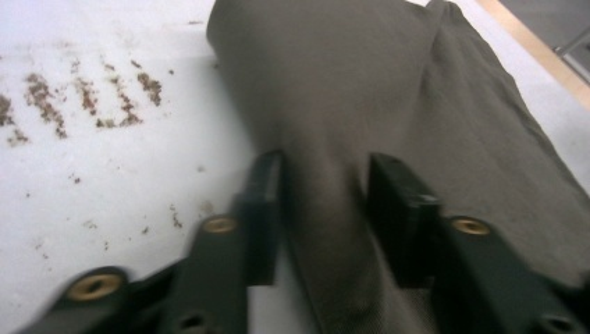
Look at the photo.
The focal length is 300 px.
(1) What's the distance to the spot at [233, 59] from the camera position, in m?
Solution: ~0.104m
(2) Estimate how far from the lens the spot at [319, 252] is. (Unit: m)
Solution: ~0.084m
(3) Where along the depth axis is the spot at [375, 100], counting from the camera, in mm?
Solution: ~123mm
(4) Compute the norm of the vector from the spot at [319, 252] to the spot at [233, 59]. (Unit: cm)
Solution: ~7.0cm
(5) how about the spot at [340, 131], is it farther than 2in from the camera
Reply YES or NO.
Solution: YES
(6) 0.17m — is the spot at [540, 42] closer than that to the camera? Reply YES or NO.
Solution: NO
